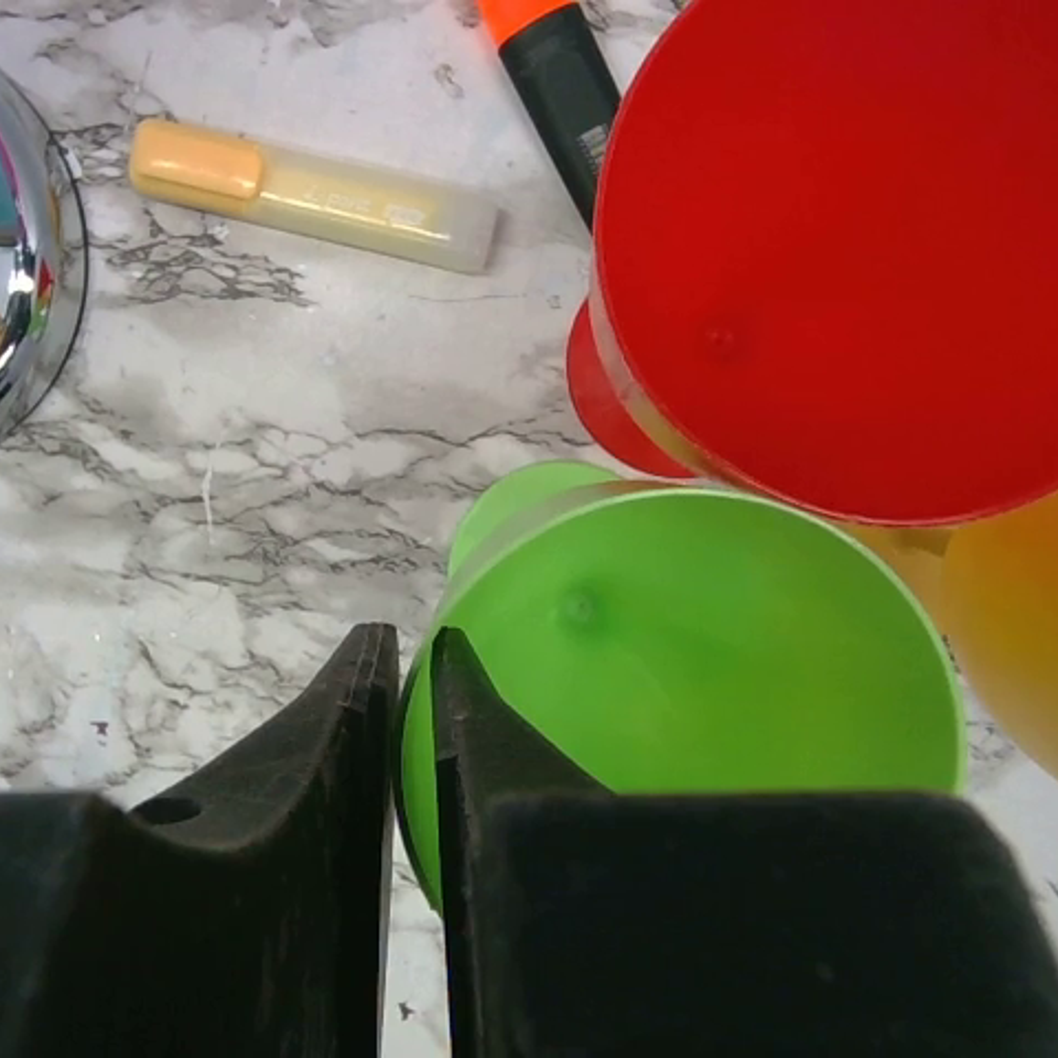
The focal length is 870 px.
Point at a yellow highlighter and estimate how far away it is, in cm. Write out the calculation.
Position in the image: (366, 208)
Edge pixels: (133, 151), (491, 237)
Span in pixels = √((491 - 133)² + (237 - 151)²) = 368 px
Physical span ≈ 11.5 cm
Depth = focal length · physical span / span in pixels = 870 · 11.5 / 368 = 27.2 cm
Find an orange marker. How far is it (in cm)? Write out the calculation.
Position in the image: (549, 49)
Edge pixels: (530, 116), (611, 75)
Span in pixels = √((611 - 530)² + (116 - 75)²) = 91 px
Physical span ≈ 2.6 cm
Depth = focal length · physical span / span in pixels = 870 · 2.6 / 91 = 24.9 cm
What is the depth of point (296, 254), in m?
0.285
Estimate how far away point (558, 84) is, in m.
0.257
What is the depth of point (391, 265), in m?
0.283
